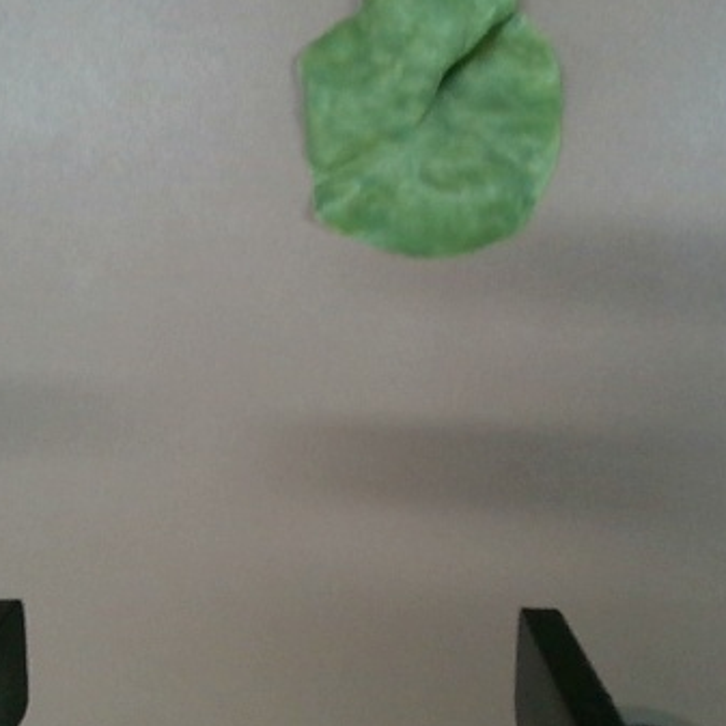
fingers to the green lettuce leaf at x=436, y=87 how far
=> Something like 9 inches.
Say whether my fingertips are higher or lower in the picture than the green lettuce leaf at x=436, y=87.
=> The fingertips are lower in the picture.
